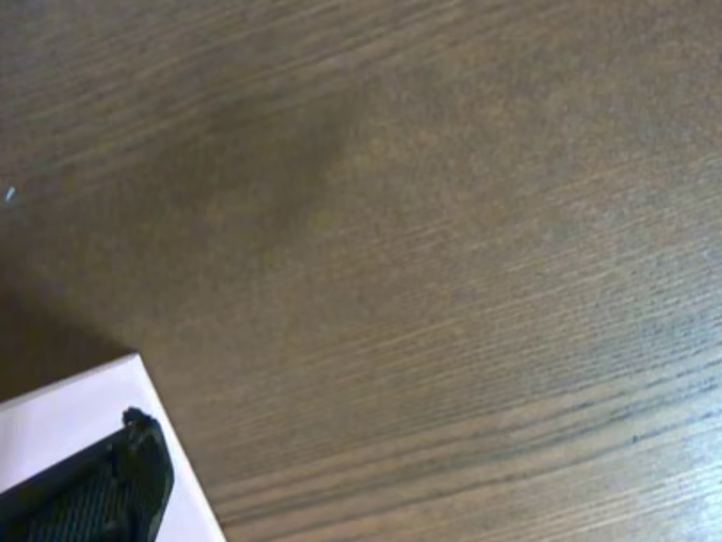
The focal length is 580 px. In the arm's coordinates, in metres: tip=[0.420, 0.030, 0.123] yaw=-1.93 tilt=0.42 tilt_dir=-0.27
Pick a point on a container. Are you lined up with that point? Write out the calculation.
Container: at (27, 439)
Spot straight below the gripper: (464, 325)
Error right in the picture ~ -0.174 m
Error up in the picture ~ -0.047 m
Picture right, in the arm's axes = (cos(yaw), sin(yaw)) = (cos(-1.93), sin(-1.93)) = (-0.352, -0.936)
Picture up, in the arm's axes = (-sin(yaw), cos(yaw)) = (0.936, -0.352)
Move = error right * picture right + error up * picture up = -0.174 * (-0.352, -0.936) + (-0.047) * (0.936, -0.352) = (0.017, 0.179) m
Goal = tip + move = (0.420, 0.030) + (0.017, 0.179) = (0.437, 0.209) m
Distance to move = sqrt(0.017**2 + 0.179**2) = 0.180 m
Lined up (within 0.02 m)? 0.180 >= 0.02, so no
